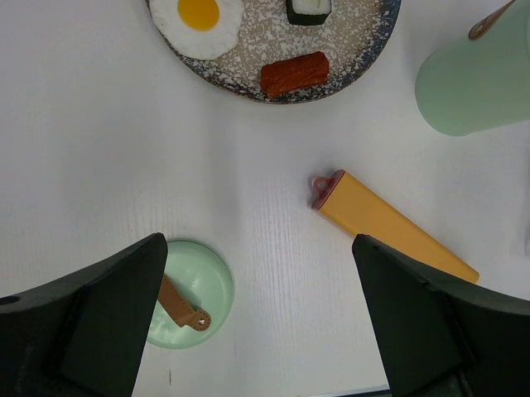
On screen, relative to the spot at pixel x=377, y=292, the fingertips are higher.
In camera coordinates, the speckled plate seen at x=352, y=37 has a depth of 13.6 inches.
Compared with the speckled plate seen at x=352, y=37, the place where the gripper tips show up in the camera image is lower.
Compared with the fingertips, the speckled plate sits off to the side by 3.7 inches to the right.
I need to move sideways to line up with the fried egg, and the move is 2.5 inches to the left.
